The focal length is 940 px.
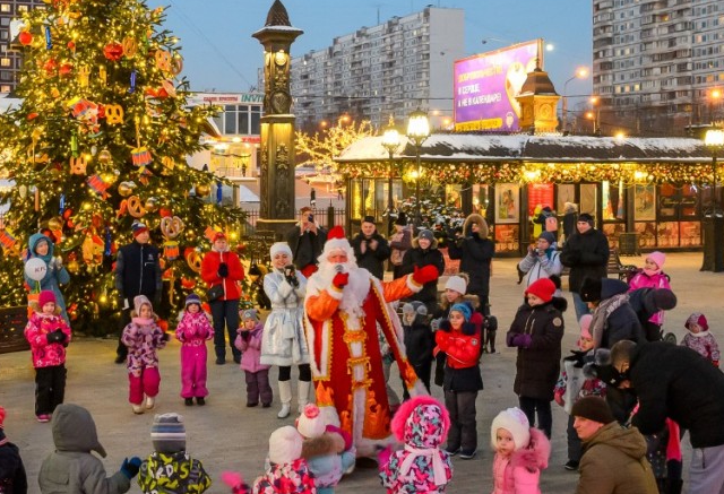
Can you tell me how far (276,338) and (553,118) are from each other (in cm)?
2628

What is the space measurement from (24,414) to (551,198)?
68.1 feet

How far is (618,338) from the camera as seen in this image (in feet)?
23.8

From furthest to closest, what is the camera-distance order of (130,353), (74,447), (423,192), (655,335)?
(423,192), (130,353), (655,335), (74,447)

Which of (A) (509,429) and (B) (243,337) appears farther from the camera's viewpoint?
(B) (243,337)

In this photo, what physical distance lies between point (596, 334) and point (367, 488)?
209cm

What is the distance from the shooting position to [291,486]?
15.9 feet

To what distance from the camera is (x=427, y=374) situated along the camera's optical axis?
986cm

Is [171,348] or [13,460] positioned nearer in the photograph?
[13,460]

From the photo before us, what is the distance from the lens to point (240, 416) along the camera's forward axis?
945 cm

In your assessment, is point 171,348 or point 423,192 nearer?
point 171,348

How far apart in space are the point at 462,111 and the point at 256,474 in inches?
1320

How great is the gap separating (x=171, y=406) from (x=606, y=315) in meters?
4.70

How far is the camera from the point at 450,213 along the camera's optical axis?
21399mm

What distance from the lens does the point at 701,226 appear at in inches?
1143

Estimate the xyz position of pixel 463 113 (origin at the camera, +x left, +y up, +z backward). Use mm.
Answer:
(-4190, 5620, -39682)

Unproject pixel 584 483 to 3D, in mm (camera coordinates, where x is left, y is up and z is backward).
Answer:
(-1258, -1346, -5687)

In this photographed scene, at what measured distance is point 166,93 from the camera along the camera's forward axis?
1358cm

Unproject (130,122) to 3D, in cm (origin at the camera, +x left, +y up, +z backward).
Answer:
(334, 179, -1321)

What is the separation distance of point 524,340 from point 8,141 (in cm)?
873

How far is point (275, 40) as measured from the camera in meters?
23.2

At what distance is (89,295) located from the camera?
13.2 metres

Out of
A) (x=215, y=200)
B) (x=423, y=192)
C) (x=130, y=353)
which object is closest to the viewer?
(x=130, y=353)
